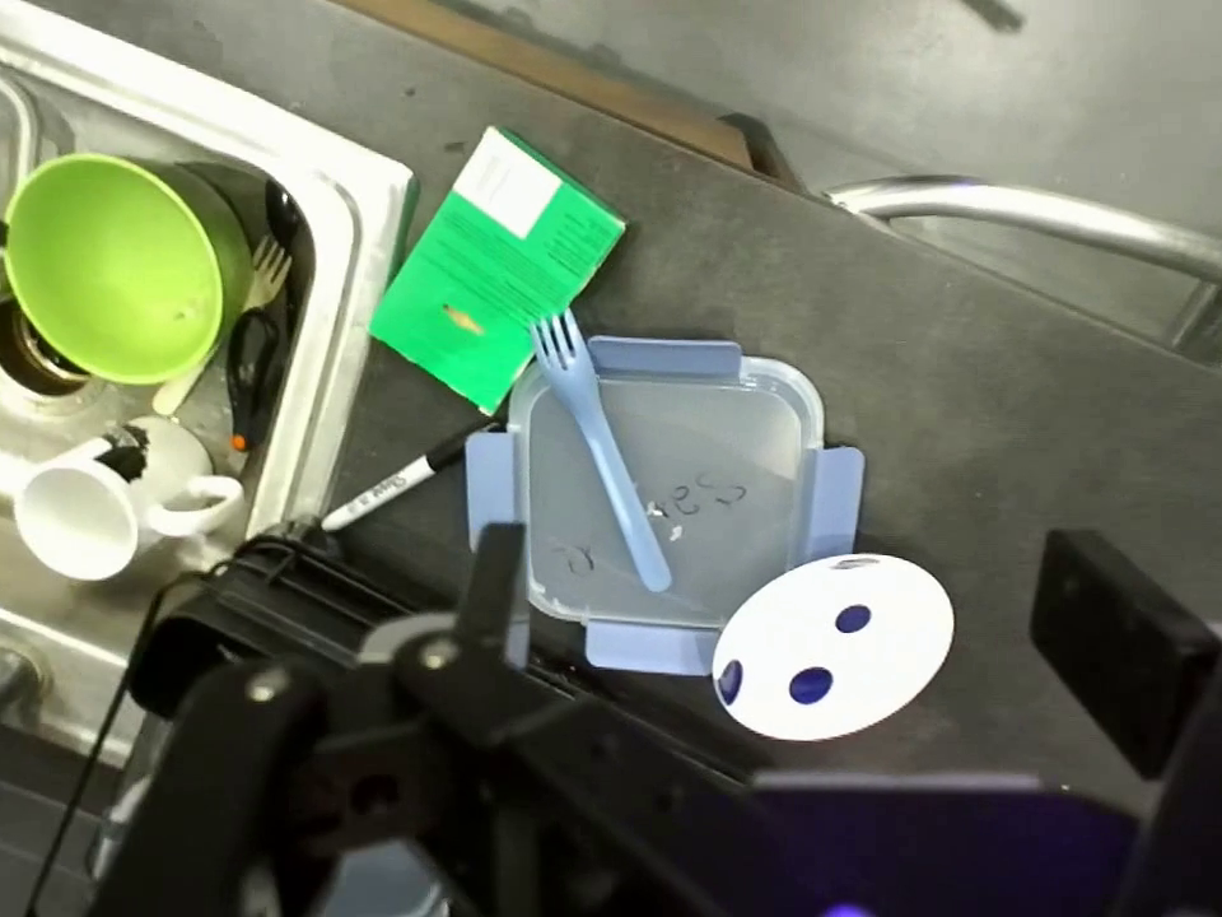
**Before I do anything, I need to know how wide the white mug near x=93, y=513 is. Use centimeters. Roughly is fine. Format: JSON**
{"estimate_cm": 8}

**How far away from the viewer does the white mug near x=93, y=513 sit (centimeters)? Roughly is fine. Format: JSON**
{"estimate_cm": 60}

